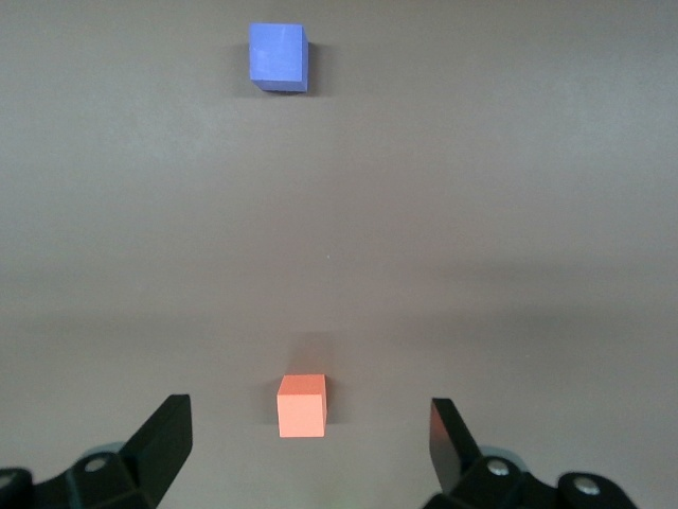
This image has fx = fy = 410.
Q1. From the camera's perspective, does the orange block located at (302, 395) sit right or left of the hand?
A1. Left

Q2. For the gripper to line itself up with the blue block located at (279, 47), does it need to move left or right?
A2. Left

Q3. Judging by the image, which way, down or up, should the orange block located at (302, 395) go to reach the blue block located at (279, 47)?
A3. Up

